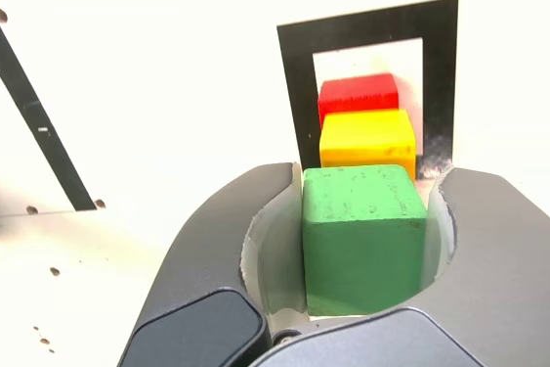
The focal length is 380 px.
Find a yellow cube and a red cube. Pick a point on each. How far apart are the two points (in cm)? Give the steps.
Yellow cube: at (368, 139), depth ~ 16.8 cm
Red cube: at (359, 95), depth ~ 19.5 cm
Gap across the image ~ 2.7 cm
Depth gap = 19.5 - 16.8 = 2.7 cm
Total distance = sqrt(gap across the image**2 + depth gap**2) = sqrt(2.7**2 + 2.7**2) = 3.8 cm
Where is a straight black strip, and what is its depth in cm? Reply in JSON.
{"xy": [30, 114], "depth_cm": 26.4}
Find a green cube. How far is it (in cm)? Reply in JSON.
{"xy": [362, 237], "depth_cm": 11.2}
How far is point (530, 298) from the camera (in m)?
0.06
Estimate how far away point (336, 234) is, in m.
0.11
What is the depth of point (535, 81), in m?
0.21
